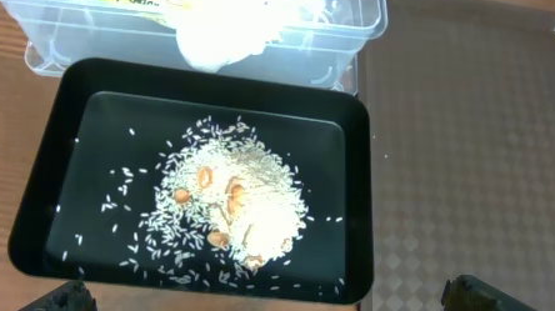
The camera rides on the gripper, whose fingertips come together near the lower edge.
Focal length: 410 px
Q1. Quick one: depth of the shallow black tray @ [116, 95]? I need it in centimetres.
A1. 38.3

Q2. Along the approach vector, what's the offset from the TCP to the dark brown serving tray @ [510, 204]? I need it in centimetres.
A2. 26.5

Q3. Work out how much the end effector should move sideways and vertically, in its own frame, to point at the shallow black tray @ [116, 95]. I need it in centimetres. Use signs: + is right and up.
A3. -14.1, -4.4

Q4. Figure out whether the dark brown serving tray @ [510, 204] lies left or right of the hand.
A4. right

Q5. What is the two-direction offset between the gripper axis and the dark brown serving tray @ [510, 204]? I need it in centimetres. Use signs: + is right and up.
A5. 24.0, -14.4

